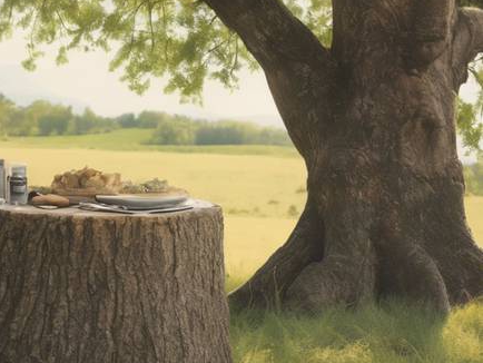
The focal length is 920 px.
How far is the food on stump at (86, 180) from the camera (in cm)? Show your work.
Edge pixels: (51, 180), (122, 181)
True size ≈ 35.9 cm
Size in pixels = √((122 - 51)² + (181 - 180)²) = 71 px
Depth = focal length × true size / size in pixels = 920 × 35.9 / 71 = 465.2 cm
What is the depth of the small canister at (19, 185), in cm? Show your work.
Edge pixels: (17, 164), (18, 205)
True size ≈ 19.8 cm
Size in pixels = √((18 - 17)² + (205 - 164)²) = 41 px
Depth = focal length × true size / size in pixels = 920 × 19.8 / 41 = 444.3 cm
